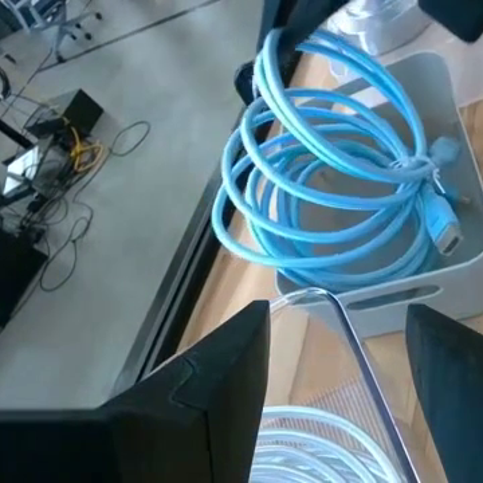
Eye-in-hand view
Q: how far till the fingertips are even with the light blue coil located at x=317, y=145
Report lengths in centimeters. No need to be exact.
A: About 13 cm
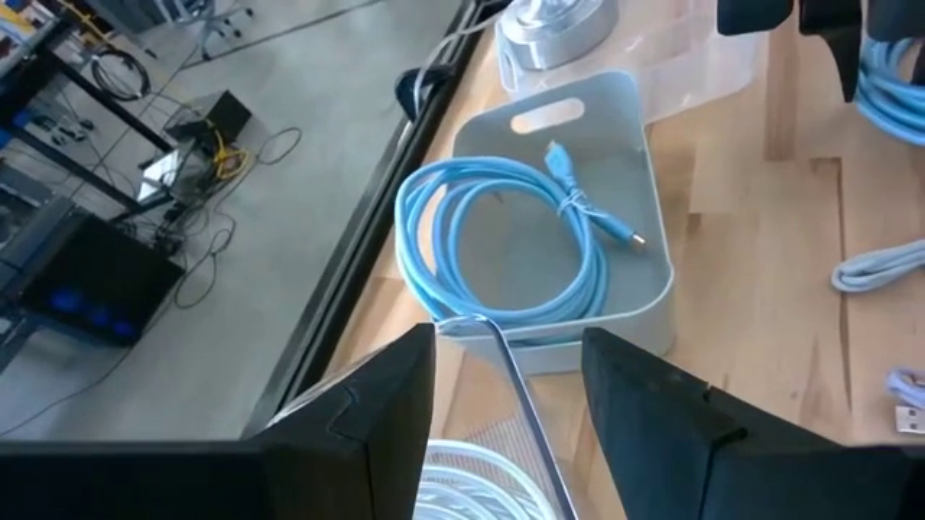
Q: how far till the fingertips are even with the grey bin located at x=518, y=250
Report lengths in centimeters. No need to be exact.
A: About 26 cm
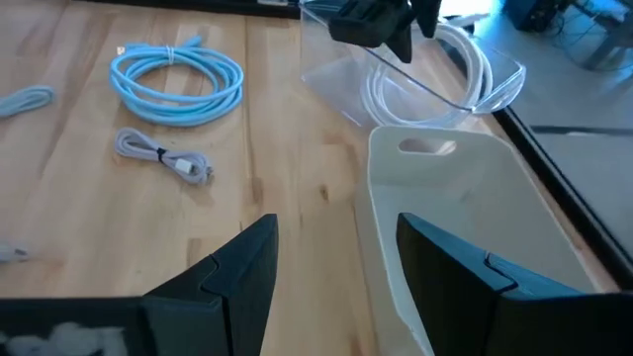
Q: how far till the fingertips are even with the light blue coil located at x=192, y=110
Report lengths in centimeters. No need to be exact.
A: About 26 cm
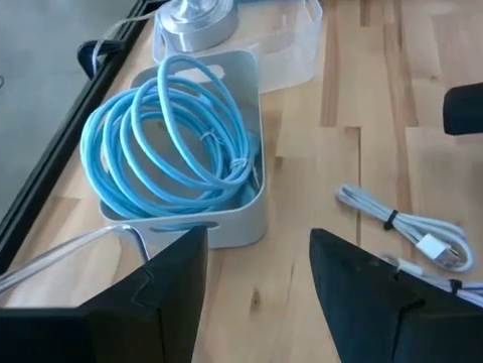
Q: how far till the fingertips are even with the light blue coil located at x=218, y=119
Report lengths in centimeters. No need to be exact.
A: About 23 cm
